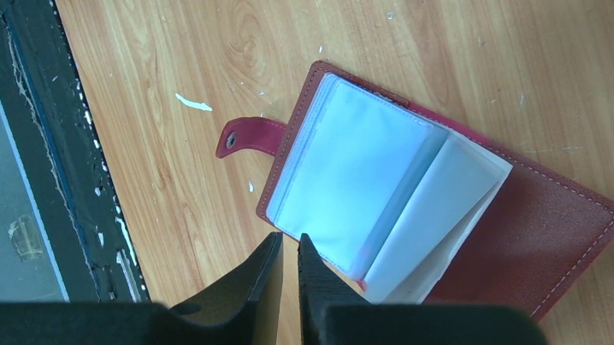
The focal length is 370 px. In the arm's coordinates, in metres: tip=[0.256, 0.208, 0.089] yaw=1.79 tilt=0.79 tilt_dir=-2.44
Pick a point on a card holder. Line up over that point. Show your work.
Card holder: at (549, 225)
Going straight down, the gripper lands at: (339, 210)
Error right in the image: about 0.100 m
Error up in the image: about 0.001 m
Image right, in the arm's axes = (cos(yaw), sin(yaw)) = (cos(1.79), sin(1.79)) = (-0.217, 0.976)
Image up, in the arm's axes = (-sin(yaw), cos(yaw)) = (-0.976, -0.217)
Move = error right * image right + error up * image up = 0.100 * (-0.217, 0.976) + 0.001 * (-0.976, -0.217) = (-0.023, 0.097) m
Target = tip + move = (0.256, 0.208) + (-0.023, 0.097) = (0.233, 0.305) m
Distance to move = sqrt((-0.023)^2 + 0.097^2) = 0.100 m
Lined up before the move (within 0.02 m)? 0.100 >= 0.02, so no
